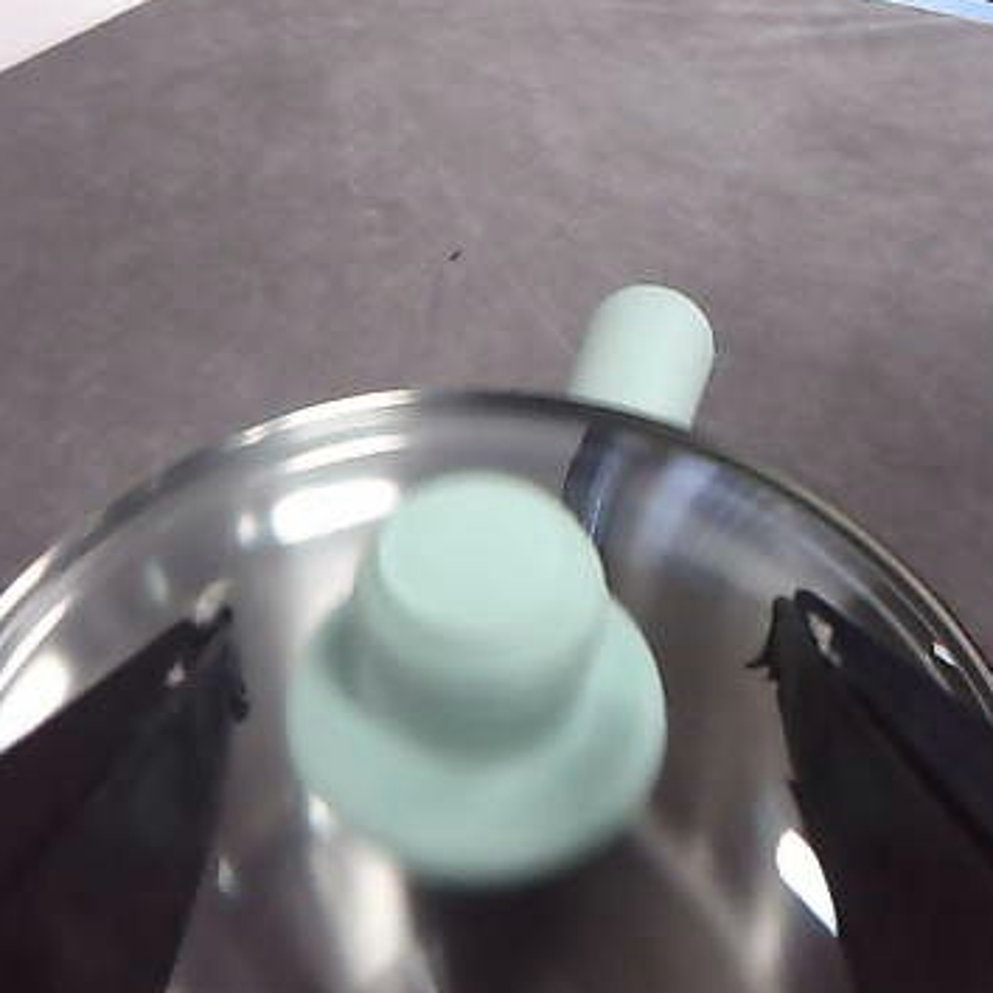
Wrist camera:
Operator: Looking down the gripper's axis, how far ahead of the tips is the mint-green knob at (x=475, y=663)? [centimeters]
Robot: 2.0
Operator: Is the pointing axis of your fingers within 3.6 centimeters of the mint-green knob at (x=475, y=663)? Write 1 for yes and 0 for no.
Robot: 1
